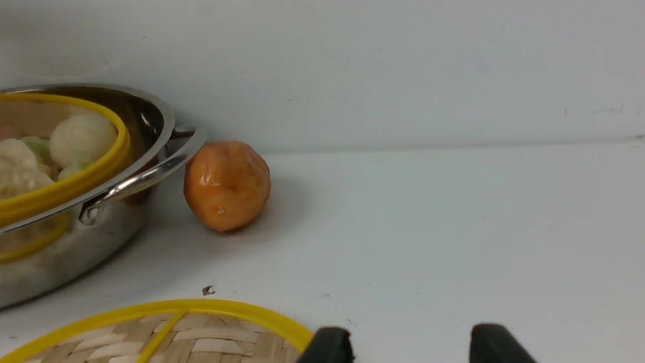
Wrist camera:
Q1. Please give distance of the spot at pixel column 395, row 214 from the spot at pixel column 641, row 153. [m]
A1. The distance is about 0.211 m.

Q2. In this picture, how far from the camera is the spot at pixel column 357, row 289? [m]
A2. The depth is 0.398 m.

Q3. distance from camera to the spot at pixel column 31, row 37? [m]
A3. Estimated at 0.575 m.

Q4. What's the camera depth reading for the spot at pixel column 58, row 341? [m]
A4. It's 0.367 m away.

